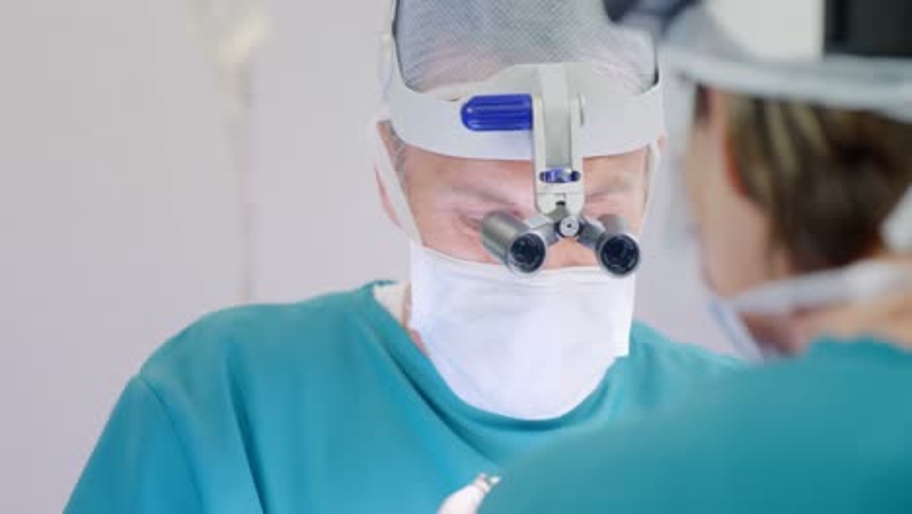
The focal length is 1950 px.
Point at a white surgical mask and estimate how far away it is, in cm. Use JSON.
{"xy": [519, 331], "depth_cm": 120.1}
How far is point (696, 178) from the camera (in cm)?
83.6
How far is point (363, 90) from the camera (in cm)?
171.0
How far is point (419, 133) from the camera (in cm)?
119.5
